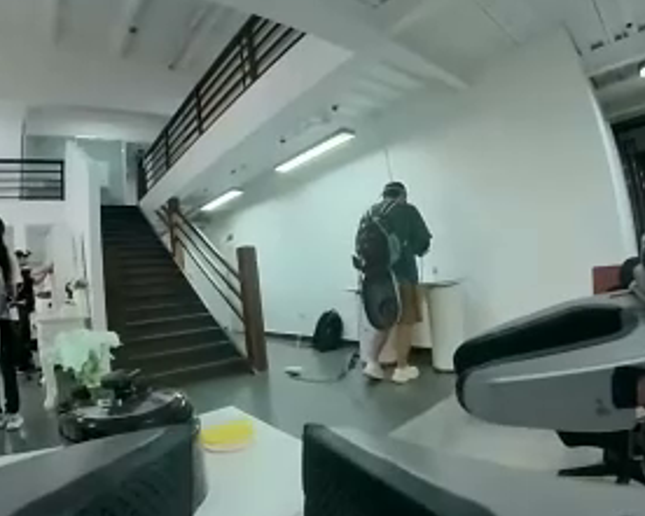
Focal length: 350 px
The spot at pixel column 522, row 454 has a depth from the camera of 1876 mm.
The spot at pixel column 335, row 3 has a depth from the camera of 1874 mm.
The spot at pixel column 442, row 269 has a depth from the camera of 3356 mm.
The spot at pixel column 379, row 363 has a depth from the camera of 3005 mm.
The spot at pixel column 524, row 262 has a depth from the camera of 2826 mm.
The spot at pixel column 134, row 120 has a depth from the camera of 6733 mm.
